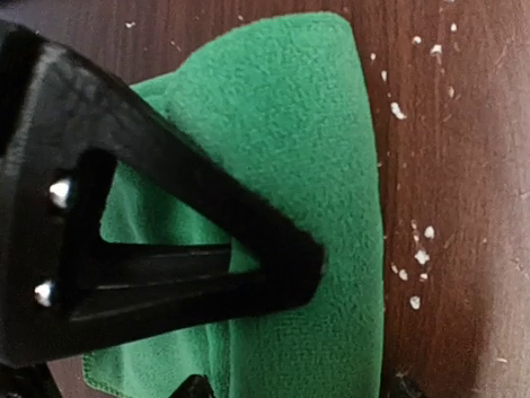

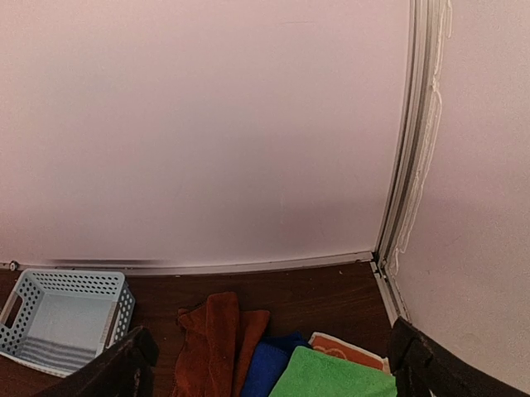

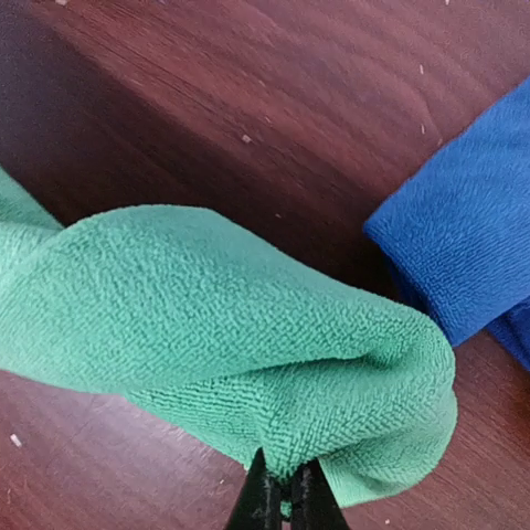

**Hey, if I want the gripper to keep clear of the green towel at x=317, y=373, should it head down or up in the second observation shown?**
up

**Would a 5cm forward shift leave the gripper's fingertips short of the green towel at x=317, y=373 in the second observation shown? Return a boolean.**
True

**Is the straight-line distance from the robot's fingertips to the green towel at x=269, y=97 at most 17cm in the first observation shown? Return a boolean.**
True

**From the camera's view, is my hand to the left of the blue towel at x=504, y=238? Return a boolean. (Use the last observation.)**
True

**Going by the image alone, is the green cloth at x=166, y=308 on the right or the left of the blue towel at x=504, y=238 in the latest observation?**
left

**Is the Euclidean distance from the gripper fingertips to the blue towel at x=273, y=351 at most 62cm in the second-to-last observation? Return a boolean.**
True

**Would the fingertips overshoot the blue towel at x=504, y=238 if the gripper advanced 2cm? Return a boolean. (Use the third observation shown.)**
False

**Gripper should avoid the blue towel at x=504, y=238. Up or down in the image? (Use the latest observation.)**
down

